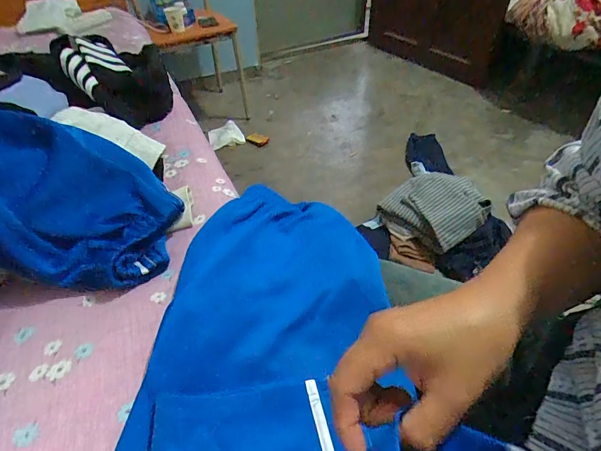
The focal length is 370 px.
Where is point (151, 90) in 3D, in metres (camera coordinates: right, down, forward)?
(-0.339, -0.308, 0.835)

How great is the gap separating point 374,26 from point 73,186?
254.0 centimetres

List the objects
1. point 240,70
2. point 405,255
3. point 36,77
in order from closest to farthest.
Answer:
1. point 36,77
2. point 405,255
3. point 240,70

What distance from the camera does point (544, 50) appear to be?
1.564m

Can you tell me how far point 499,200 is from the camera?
1.504 metres

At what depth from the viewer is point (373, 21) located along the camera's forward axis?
8.330ft

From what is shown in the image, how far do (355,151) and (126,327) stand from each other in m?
1.430

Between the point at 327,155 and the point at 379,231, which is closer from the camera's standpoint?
the point at 379,231

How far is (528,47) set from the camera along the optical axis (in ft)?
5.378

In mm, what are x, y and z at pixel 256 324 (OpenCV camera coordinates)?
(-52, 117, 432)

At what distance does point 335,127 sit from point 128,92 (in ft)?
3.897

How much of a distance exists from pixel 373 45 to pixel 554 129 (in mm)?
1351

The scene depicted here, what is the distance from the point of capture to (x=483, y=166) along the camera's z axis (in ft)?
5.217

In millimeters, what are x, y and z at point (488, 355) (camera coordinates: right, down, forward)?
(111, 77, 216)

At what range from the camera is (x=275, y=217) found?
0.581 m

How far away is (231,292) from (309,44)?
251.8 centimetres

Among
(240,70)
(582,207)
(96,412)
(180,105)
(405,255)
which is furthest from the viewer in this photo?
(240,70)

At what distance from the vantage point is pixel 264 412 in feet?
1.198

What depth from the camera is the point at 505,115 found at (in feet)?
5.688

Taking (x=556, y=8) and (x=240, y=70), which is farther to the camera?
(x=240, y=70)

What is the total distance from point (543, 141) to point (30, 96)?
5.963 ft

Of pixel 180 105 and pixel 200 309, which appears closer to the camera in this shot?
pixel 200 309

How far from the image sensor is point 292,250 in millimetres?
534
